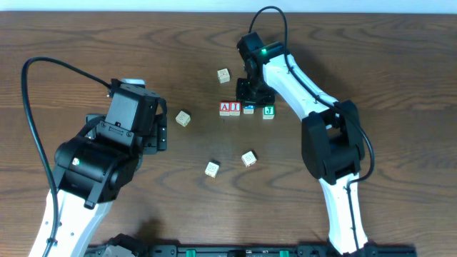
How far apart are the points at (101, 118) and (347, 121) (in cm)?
41.0
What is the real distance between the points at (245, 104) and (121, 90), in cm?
46.9
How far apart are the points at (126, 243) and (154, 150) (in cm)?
24.3
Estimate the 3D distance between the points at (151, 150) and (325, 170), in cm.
30.5
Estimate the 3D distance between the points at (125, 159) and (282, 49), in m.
0.414
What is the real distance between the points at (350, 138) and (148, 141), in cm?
34.7
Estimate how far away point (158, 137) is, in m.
0.595
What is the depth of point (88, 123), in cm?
56.0
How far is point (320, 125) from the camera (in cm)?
53.3
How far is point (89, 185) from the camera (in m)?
0.382
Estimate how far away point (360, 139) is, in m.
0.562
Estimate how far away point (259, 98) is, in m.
0.834
